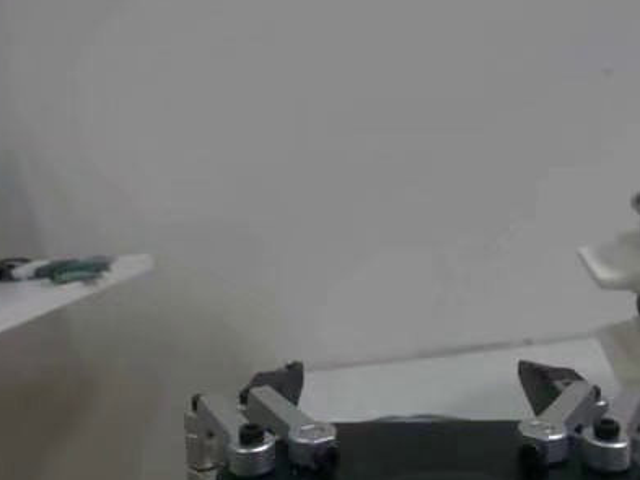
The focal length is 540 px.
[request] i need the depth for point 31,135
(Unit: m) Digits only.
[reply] 0.760
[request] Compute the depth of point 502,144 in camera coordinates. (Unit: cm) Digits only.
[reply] 62.7
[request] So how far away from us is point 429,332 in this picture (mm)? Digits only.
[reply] 701
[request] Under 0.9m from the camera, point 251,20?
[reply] yes
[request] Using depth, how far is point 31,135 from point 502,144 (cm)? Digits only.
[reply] 61.6
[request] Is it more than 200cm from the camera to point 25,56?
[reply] no
